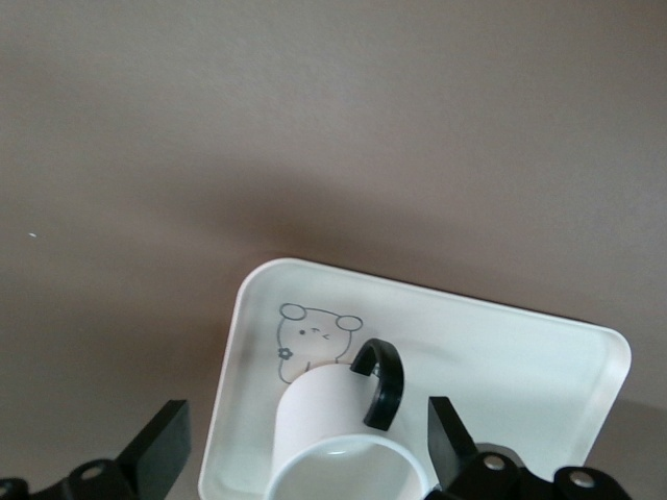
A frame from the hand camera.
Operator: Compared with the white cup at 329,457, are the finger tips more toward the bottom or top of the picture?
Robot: top
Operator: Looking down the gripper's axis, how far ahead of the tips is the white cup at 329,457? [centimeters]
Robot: 13.7
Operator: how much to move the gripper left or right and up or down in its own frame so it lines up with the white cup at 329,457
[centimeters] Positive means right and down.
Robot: 0.5, 10.7
